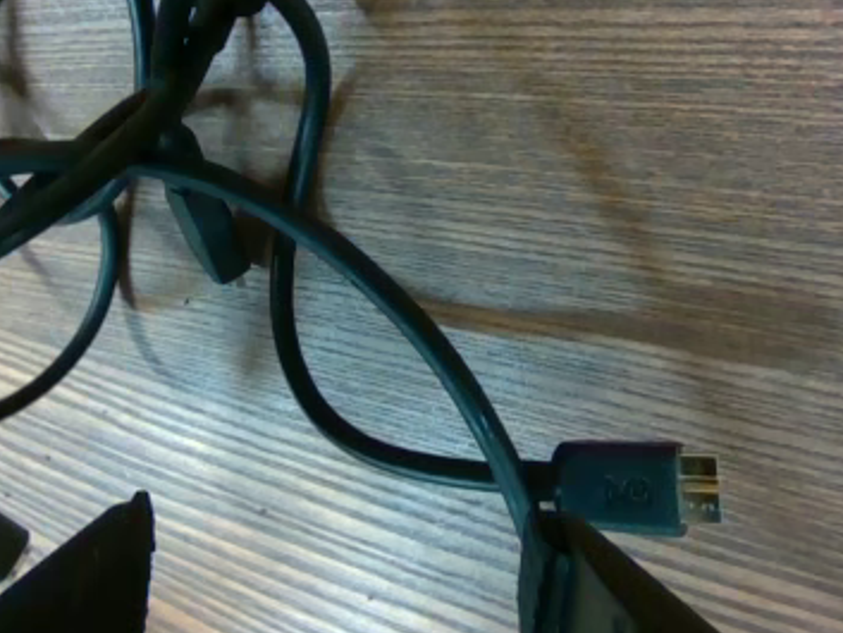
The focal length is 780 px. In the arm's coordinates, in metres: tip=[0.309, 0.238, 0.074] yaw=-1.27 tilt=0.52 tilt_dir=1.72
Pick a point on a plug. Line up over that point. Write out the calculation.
Plug: at (638, 488)
Spot straight below the gripper: (549, 307)
Offset right in the image: about 0.028 m
Offset up in the image: about -0.012 m
Image right, in the arm's axes = (cos(yaw), sin(yaw)) = (cos(-1.27), sin(-1.27)) = (0.296, -0.955)
Image up, in the arm's axes = (-sin(yaw), cos(yaw)) = (0.955, 0.296)
Move = offset right * image right + offset up * image up = 0.028 * (0.296, -0.955) + (-0.012) * (0.955, 0.296) = (-0.003, -0.030) m
Target = tip + move = (0.309, 0.238) + (-0.003, -0.030) = (0.306, 0.208) m
Length of the move = sqrt((-0.003)^2 + (-0.030)^2) = 0.030 m
Already lined up (within 0.02 m)? 0.030 >= 0.02, so no
